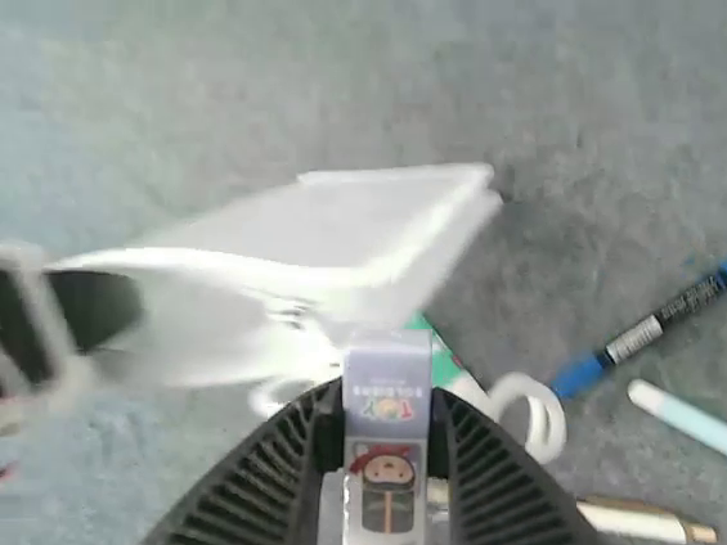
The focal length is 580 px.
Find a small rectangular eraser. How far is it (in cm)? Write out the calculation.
Position in the image: (384, 444)
Opposite edges: (344, 473), (427, 474)
Size in pixels = √((427 − 344)² + (474 − 473)²) = 83 px
Physical size ≈ 1.8 cm
Distance = focal length × physical size / size in pixels = 580 × 1.8 / 83 = 12.6 cm
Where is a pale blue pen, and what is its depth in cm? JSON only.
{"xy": [721, 438], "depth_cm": 27.4}
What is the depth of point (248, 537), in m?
0.09
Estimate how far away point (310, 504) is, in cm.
10.2
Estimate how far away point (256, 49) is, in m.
0.43
